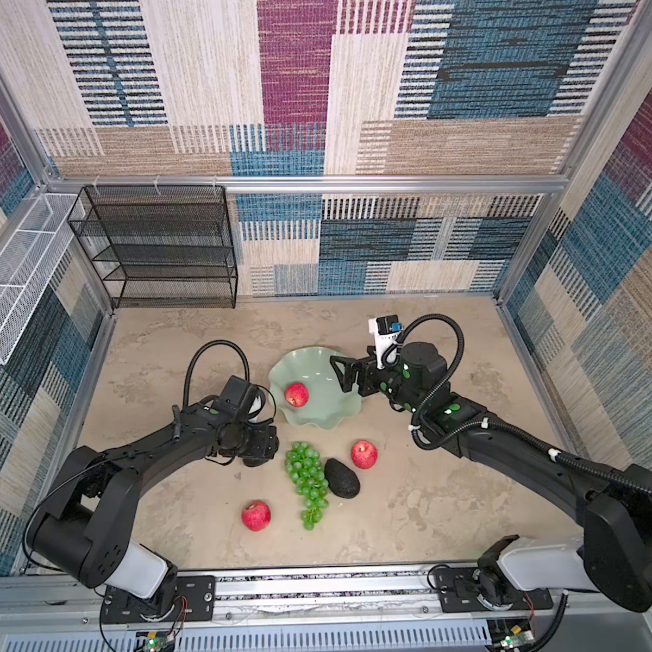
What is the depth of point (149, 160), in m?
0.928
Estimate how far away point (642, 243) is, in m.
0.771
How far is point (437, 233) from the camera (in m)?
1.119
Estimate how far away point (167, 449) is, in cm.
54.1
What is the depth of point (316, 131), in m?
0.888
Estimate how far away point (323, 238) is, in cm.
112.1
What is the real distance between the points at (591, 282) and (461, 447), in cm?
58.8
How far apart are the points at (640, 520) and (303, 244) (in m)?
0.889
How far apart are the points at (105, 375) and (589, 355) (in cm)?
115.9
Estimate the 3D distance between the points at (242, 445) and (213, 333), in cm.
46.1
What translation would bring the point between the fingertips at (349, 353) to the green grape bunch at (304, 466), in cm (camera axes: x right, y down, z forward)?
-9.0, 23.9, 3.8
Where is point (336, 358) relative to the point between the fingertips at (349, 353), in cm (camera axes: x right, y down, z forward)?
-3.2, 0.7, -5.1
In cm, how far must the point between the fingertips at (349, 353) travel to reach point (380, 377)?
11.4
